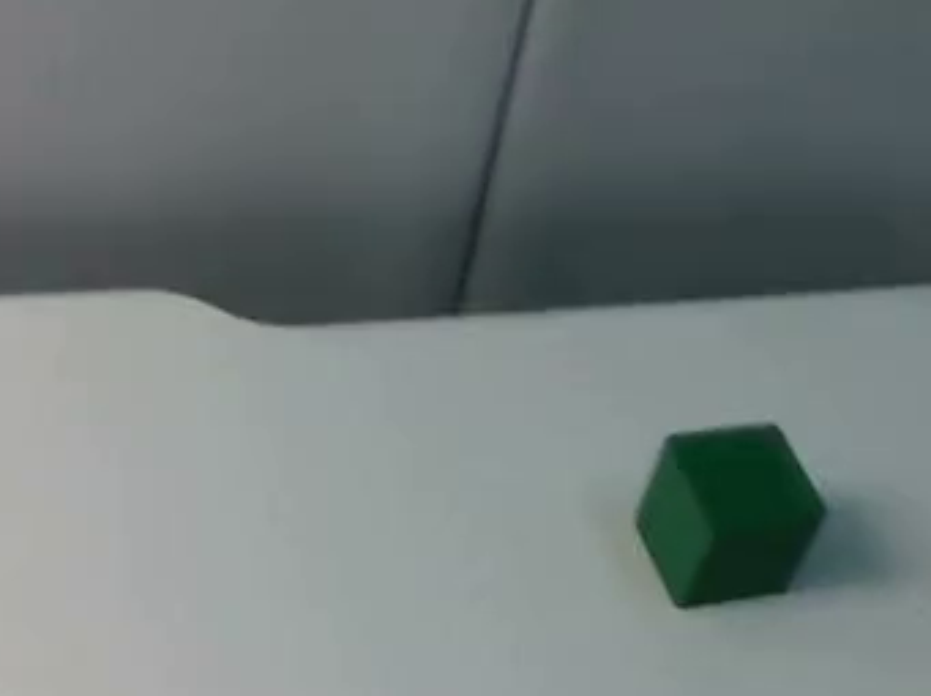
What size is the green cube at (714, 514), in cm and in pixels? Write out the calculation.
True size ≈ 7.3 cm
Edges: (640, 527), (821, 498)
Size in pixels = √((821 - 640)² + (527 - 498)²) = 183 px
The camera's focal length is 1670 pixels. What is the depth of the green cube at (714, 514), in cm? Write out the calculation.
Depth = focal length × true size / size in pixels = 1670 × 7.3 / 183 = 66.6 cm
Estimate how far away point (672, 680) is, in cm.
62.5
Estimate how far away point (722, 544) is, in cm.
62.4
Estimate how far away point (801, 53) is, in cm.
78.0
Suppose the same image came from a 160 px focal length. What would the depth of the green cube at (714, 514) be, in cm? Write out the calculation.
Depth = focal length × true size / size in pixels = 160 × 7.3 / 183 = 6.4 cm
